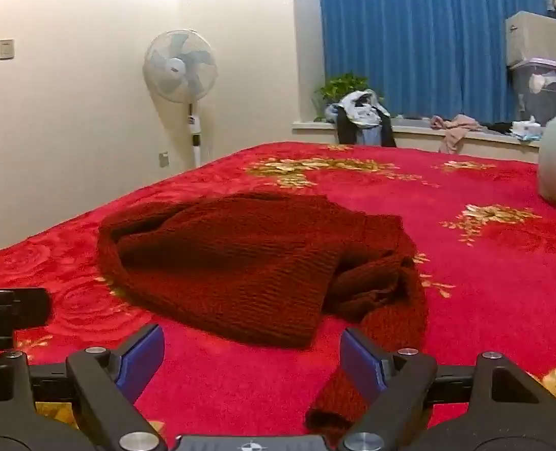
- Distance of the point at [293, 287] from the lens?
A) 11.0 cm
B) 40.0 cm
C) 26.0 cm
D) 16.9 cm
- B) 40.0 cm
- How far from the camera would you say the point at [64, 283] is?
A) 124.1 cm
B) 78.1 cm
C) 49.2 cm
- C) 49.2 cm
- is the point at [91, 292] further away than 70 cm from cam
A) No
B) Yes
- A) No
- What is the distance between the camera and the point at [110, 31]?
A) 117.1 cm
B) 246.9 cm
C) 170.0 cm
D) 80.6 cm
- C) 170.0 cm
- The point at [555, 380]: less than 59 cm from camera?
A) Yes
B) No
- A) Yes
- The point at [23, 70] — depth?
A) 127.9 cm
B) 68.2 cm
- A) 127.9 cm
